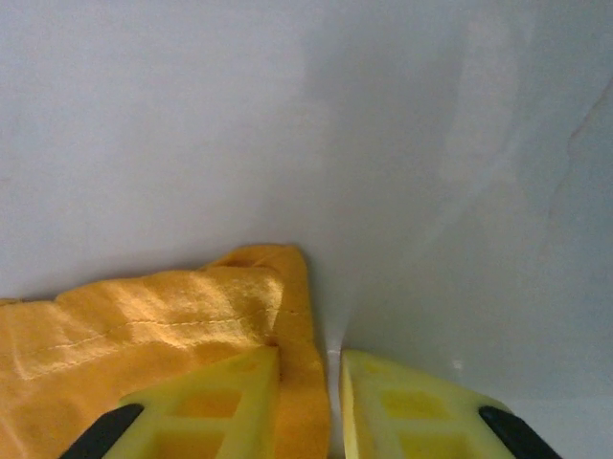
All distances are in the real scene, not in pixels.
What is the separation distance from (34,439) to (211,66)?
0.353 feet

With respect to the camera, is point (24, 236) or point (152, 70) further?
point (24, 236)

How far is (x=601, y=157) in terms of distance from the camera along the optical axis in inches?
2.56

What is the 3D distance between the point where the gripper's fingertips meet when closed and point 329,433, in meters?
0.02

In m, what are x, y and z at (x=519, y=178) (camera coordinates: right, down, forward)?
(0.039, -0.009, 0.069)

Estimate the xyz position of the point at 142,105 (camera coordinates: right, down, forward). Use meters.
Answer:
(-0.033, -0.025, 0.075)

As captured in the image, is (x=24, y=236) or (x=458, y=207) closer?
(x=458, y=207)

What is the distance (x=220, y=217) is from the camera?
0.08m

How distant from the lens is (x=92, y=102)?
77 mm

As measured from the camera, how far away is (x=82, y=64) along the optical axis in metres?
0.07

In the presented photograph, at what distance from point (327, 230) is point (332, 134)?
2.0cm

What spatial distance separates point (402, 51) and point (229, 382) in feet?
0.22

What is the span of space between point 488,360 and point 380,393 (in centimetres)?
3.1

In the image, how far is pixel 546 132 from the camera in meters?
0.07

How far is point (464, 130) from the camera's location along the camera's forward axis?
6.7cm

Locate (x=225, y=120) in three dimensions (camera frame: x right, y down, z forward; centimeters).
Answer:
(-1.5, -2.1, 7.4)

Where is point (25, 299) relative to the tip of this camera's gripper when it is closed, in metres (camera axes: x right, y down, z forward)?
(-0.077, -0.015, 0.007)

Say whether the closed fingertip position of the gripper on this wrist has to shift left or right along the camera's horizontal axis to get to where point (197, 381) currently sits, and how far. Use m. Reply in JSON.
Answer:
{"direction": "left", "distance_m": 0.022}

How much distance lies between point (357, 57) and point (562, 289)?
61 millimetres

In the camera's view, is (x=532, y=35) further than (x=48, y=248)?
No

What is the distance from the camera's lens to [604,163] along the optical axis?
65 mm

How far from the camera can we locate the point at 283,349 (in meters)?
0.09

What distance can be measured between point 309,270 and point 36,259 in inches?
2.77

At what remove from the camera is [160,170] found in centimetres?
8.0
